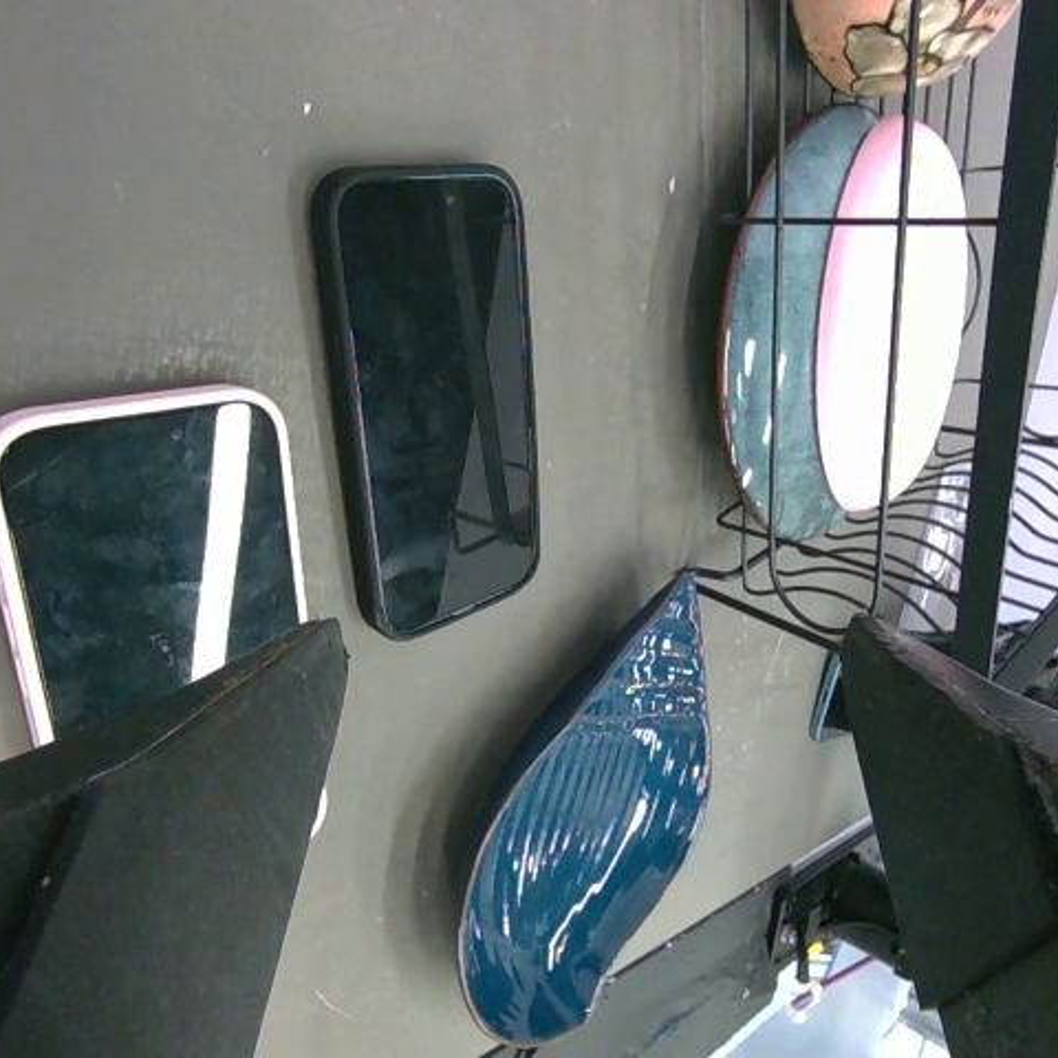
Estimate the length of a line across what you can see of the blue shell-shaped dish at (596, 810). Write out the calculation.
Actual size ≈ 17.8 cm
Edges: (473, 1014), (699, 644)
Size in the image = sqrt((699 - 473)^2 + (1014 - 644)^2) = 434 px
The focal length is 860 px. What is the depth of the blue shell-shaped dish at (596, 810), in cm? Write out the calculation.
Distance from the camera = focal length * actual size / size in the image = 860 * 17.8 / 434 = 35.3 cm
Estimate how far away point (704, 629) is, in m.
0.460
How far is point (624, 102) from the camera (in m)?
0.327
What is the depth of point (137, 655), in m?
0.226
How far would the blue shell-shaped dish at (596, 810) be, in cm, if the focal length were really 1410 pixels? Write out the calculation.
Distance from the camera = focal length * actual size / size in the image = 1410 * 17.8 / 434 = 57.8 cm
